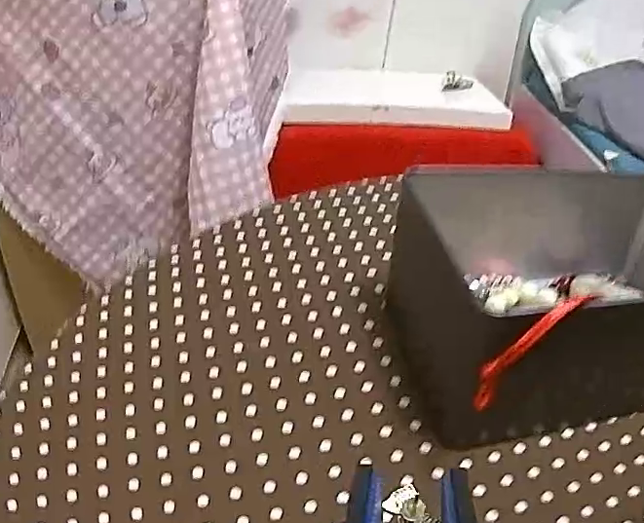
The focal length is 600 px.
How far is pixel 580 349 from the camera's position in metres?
0.184

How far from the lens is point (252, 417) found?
222mm

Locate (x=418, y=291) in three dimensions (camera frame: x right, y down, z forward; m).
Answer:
(0.037, 0.011, 0.232)

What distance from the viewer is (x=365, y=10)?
152.1 cm

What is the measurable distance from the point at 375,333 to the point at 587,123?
123.9 centimetres

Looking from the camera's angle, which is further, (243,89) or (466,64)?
(466,64)

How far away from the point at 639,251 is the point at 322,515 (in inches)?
8.42

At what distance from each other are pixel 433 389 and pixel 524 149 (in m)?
1.308

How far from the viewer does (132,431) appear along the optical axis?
0.214 metres

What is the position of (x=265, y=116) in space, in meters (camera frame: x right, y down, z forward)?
(-0.127, -0.316, 1.287)

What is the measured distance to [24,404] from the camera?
22.1 centimetres

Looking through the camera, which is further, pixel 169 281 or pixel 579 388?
pixel 169 281

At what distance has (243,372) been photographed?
0.240 meters

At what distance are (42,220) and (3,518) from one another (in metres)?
0.861

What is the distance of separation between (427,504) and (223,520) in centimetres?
7.0

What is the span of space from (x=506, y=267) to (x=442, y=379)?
0.305 feet

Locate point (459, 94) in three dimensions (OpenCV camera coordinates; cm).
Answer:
(33.8, -43.2, 147.4)

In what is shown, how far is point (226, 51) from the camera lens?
2.647 feet

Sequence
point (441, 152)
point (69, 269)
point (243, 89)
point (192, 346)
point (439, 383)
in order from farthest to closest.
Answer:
1. point (441, 152)
2. point (69, 269)
3. point (243, 89)
4. point (192, 346)
5. point (439, 383)

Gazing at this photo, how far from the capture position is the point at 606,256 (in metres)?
0.287

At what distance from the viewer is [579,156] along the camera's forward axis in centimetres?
128.3

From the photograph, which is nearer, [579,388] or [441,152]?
[579,388]

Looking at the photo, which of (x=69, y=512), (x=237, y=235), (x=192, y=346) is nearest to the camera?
(x=69, y=512)
